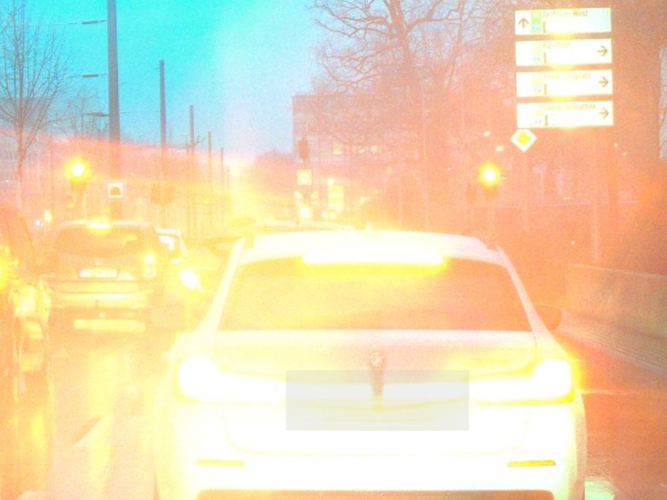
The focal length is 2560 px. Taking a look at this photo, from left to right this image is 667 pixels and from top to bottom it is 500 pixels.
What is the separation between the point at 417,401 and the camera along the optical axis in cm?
1005

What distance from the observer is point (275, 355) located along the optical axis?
10.1 meters

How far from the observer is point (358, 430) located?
32.8ft

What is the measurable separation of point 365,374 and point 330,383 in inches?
5.8

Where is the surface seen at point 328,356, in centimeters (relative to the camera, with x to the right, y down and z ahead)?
(-2, 41, 1001)

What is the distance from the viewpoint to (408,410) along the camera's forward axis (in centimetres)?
1000

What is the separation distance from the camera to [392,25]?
4689 cm

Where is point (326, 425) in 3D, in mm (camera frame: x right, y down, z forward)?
(-27, 679, 9928)

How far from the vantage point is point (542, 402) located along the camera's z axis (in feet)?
33.0

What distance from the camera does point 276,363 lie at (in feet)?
32.9

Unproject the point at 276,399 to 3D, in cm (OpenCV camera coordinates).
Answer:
(-22, 59, 1006)

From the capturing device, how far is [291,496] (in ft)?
32.7

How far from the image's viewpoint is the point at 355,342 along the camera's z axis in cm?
999
